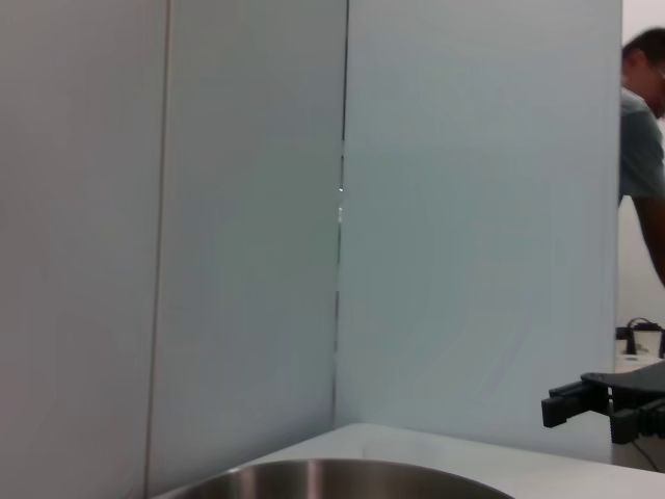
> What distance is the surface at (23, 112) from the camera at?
51.2cm
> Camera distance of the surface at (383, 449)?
80.7cm
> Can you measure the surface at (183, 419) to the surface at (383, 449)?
26.7cm
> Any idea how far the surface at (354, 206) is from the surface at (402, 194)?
8.1cm
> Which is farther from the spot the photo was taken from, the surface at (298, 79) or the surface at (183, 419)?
The surface at (298, 79)
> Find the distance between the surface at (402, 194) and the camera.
94.1cm
